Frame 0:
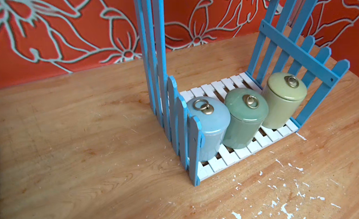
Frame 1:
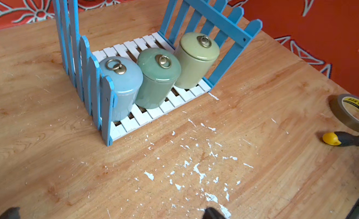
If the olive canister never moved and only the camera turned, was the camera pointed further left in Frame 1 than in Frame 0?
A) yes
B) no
B)
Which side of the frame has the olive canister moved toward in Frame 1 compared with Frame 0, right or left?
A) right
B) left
B)
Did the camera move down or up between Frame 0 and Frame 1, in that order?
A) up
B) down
B)
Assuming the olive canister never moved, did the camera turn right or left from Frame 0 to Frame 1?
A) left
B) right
B)
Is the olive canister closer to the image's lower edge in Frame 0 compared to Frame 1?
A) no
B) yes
B)
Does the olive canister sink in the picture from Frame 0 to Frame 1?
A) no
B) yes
A)
